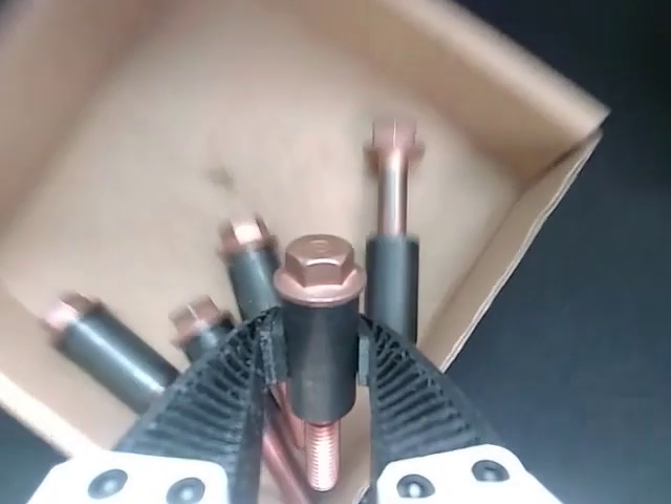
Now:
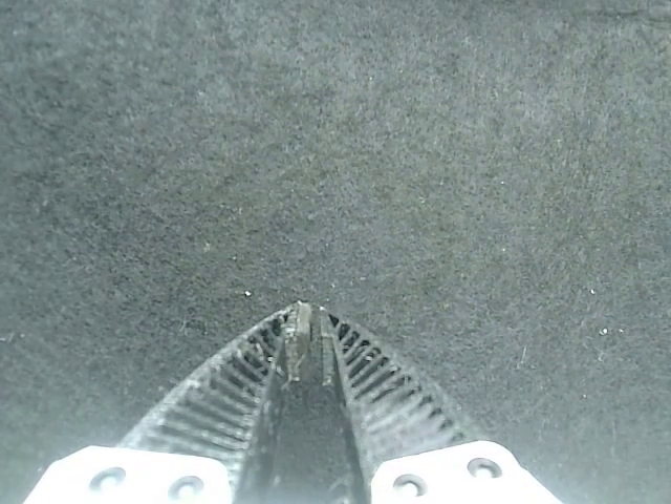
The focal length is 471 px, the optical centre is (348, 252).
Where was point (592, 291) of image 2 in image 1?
out of view
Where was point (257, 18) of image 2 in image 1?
out of view
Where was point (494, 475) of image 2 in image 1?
on the gripper
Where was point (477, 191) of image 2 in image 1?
out of view
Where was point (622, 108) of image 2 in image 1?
out of view
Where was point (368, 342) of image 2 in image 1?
on the gripper
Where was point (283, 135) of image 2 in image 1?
out of view
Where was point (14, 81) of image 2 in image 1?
out of view
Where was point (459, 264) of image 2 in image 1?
out of view
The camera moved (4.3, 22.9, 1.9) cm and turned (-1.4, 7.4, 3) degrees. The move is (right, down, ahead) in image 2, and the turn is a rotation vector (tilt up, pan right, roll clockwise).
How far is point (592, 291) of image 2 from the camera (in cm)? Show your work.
Same point in image 1: out of view, so can't triangulate
Depth by eye ≈ 14.4 cm
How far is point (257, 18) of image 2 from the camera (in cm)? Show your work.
Same point in image 1: out of view, so can't triangulate
Depth by eye ≈ 14.4 cm
